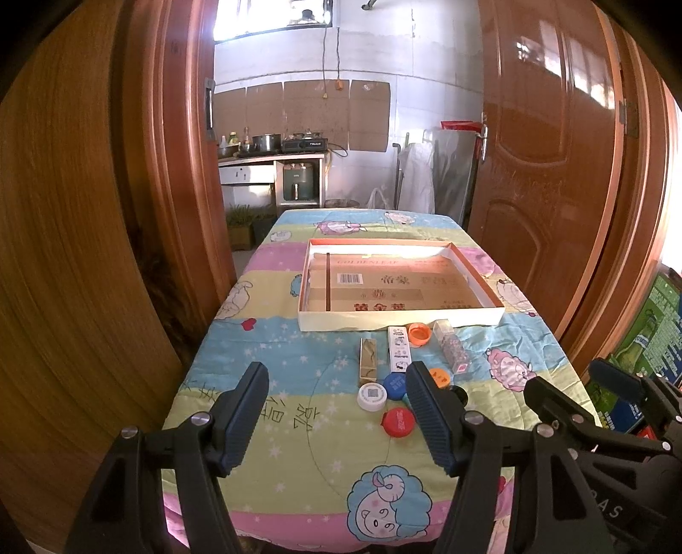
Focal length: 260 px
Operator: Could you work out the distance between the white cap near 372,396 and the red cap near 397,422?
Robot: approx. 3.8 centimetres
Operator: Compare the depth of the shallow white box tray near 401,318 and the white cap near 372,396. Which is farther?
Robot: the shallow white box tray
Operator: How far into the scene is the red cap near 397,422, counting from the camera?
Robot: approx. 22.4 centimetres
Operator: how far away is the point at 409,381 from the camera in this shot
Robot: approx. 11.1 centimetres
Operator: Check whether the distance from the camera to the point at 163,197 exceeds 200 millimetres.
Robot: yes
